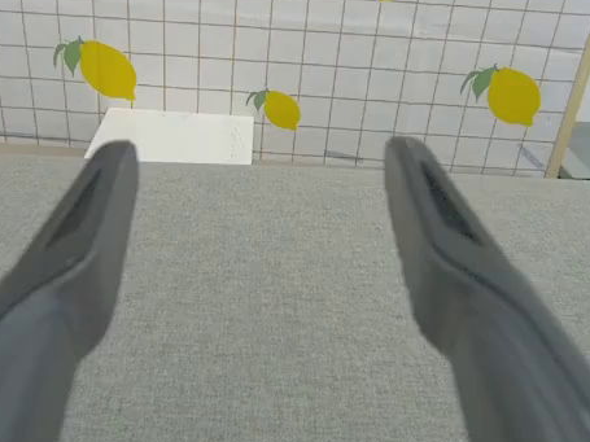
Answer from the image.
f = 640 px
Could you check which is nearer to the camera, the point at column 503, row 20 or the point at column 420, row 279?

The closer one is the point at column 420, row 279.

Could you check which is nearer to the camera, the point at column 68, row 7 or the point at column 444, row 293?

The closer one is the point at column 444, row 293.

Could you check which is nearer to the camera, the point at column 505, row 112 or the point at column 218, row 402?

The closer one is the point at column 218, row 402.

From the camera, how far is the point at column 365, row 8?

Maybe 84.0 cm.

